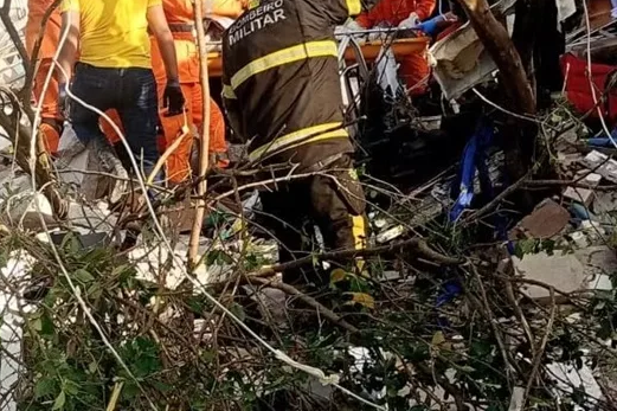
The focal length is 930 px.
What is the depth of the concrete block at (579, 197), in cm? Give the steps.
Opposite edges: (563, 190), (592, 198)
True size ≈ 11.5 cm
Apparent size = √((592 − 563)² + (198 − 190)²) = 30 px
Distance from the camera = focal length × true size ÷ apparent size = 930 × 11.5 ÷ 30 = 356.5 cm
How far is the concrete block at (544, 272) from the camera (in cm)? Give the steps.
Opposite edges: (516, 273), (585, 273)
True size ≈ 24.1 cm
Apparent size = 585 − 516 = 69 px
Distance from the camera = focal length × true size ÷ apparent size = 930 × 24.1 ÷ 69 = 324.8 cm
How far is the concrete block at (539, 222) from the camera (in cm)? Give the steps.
Opposite edges: (514, 239), (558, 202)
True size ≈ 20.3 cm
Apparent size = √((558 − 514)² + (239 − 202)²) = 57 px
Distance from the camera = focal length × true size ÷ apparent size = 930 × 20.3 ÷ 57 = 331.2 cm
